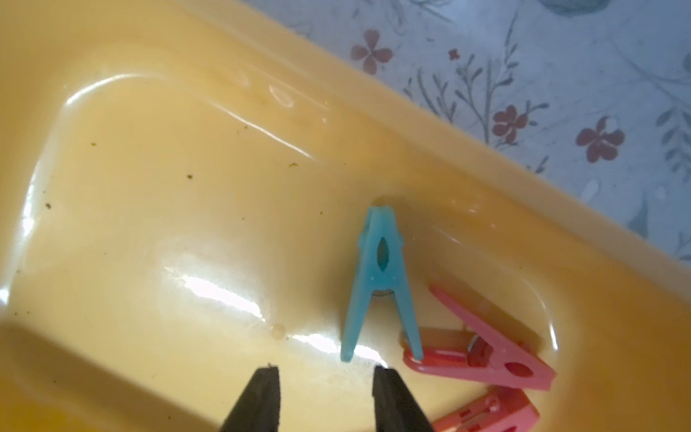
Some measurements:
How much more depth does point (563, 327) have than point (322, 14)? Roughly 2.1 cm.
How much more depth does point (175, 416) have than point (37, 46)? Roughly 4.3 cm.
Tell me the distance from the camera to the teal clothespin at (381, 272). Somewhere near 11.7 cm.
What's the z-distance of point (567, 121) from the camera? Around 12.8 cm.
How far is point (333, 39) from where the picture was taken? 11.7 cm.
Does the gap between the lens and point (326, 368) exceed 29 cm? No
